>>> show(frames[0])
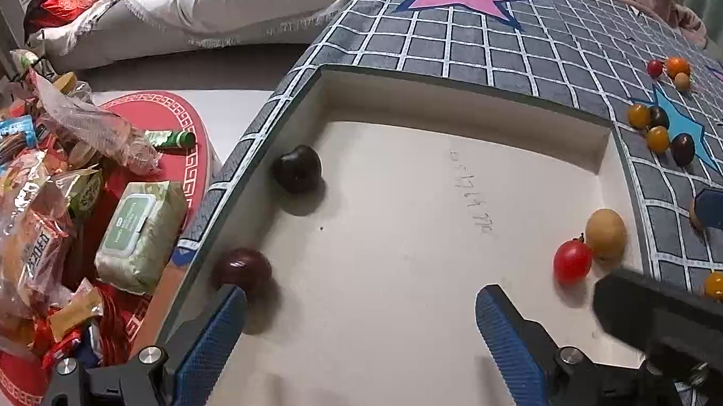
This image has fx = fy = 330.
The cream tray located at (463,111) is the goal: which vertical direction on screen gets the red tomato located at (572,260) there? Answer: up
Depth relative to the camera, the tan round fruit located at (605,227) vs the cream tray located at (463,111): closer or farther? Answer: closer
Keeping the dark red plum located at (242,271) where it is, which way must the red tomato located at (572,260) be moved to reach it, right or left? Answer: left
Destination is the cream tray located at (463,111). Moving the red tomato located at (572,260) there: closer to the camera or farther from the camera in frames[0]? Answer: farther
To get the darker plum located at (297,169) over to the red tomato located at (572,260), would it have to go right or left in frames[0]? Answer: right
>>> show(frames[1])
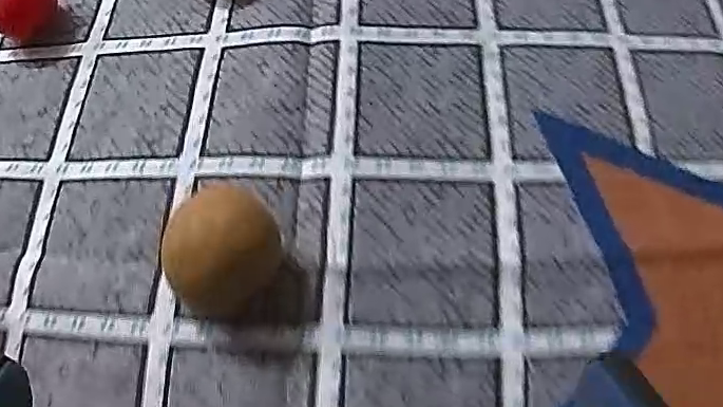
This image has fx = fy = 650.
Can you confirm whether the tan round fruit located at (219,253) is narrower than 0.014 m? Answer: no
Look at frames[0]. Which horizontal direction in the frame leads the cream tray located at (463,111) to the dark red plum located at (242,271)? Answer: left
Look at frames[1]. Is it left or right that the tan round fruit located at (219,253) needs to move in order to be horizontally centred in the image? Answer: right
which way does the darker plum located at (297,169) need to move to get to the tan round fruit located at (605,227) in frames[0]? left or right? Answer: right
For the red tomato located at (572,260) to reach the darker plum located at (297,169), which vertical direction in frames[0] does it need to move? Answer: up
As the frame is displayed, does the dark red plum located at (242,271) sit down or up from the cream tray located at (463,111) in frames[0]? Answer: down
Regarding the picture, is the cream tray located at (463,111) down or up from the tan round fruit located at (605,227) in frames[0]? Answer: up
